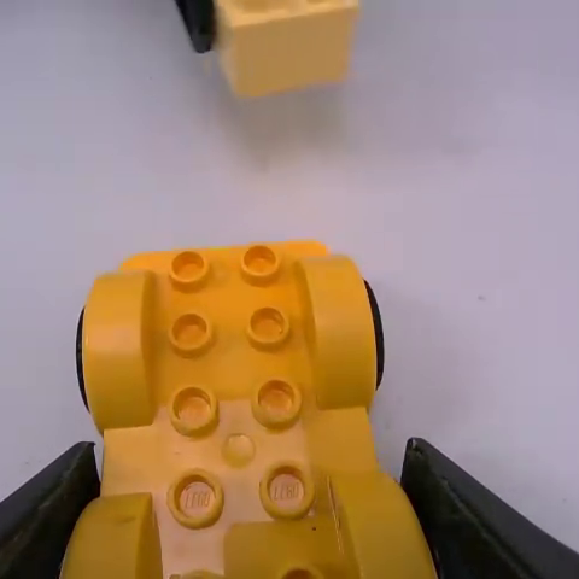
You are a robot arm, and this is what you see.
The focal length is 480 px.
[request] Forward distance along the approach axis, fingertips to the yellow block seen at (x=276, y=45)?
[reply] 6.1 centimeters.
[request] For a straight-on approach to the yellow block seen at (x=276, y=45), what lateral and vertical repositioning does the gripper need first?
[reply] 0.6 centimeters to the right and 7.8 centimeters up.
